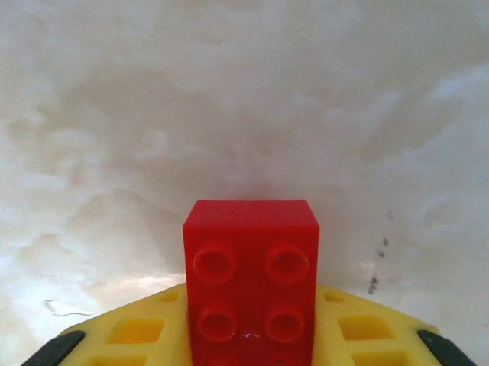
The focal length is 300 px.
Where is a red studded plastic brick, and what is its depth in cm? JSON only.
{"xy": [252, 249], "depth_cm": 7.2}
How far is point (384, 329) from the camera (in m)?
0.065
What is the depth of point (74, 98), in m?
0.094
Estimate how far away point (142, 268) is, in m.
0.107
